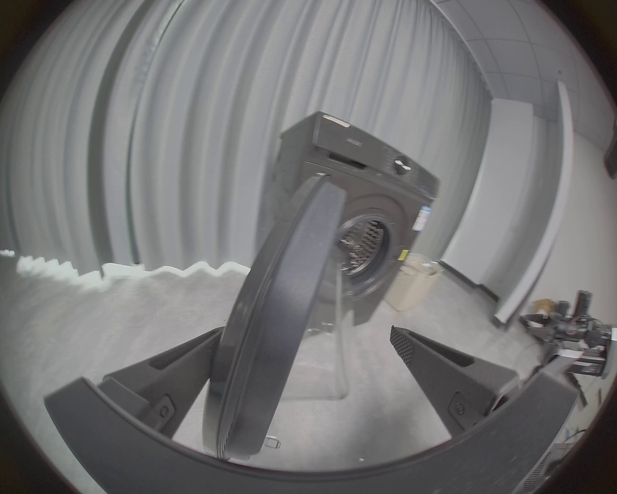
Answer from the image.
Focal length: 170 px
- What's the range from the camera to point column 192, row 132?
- 593 mm
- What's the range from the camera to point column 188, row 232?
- 829 mm
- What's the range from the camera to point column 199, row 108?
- 550 mm
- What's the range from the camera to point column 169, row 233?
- 768 mm
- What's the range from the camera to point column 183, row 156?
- 623 mm
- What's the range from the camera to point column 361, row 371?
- 621 mm
